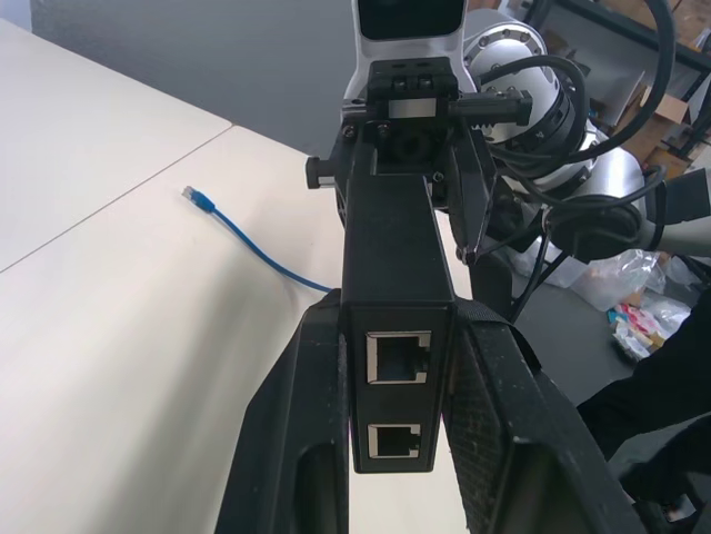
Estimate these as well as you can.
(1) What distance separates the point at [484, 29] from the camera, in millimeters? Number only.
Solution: 268
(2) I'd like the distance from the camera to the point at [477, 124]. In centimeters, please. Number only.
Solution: 18.8
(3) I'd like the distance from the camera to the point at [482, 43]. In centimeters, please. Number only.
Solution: 26.6
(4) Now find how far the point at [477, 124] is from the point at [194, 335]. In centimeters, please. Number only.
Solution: 24.0
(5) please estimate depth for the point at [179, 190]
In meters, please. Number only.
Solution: 0.449
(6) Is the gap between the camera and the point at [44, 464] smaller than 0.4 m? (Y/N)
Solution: Y
